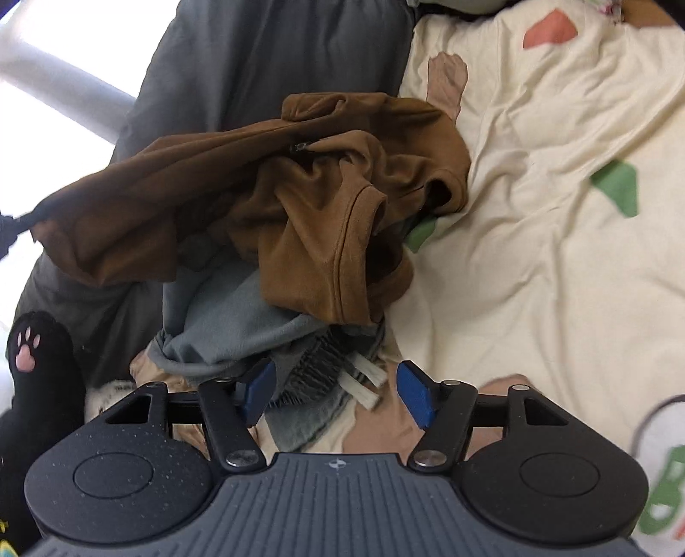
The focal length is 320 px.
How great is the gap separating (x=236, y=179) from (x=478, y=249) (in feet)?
0.832

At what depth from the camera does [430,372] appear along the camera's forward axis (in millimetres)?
235

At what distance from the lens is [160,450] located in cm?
5.5

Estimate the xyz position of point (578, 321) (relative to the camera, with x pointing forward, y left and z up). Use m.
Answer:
(0.165, -0.147, -0.015)

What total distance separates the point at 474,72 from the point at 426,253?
0.795ft

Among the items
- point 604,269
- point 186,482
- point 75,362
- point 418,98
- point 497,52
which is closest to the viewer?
point 186,482

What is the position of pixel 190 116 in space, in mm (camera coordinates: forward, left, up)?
(404, 233, 277)

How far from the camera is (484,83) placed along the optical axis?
0.933ft

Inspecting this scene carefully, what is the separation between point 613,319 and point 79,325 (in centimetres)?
76.4

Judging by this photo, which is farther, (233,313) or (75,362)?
(75,362)

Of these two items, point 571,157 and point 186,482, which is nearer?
point 186,482

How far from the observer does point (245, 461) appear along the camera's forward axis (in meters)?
0.056

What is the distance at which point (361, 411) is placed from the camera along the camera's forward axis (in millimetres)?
273

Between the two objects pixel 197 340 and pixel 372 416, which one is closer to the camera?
pixel 372 416

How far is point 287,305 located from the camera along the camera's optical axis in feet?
0.882

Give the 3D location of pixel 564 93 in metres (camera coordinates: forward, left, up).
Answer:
(0.212, -0.215, 0.198)

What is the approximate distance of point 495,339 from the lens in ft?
0.685

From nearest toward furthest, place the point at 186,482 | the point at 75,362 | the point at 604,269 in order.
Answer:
the point at 186,482 < the point at 604,269 < the point at 75,362

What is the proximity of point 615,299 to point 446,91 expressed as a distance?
0.329m

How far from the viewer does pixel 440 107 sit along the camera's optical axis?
355 millimetres

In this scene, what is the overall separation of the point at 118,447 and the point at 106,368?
2.121 ft

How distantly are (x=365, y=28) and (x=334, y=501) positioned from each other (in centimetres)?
53.9

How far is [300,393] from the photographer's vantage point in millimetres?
330
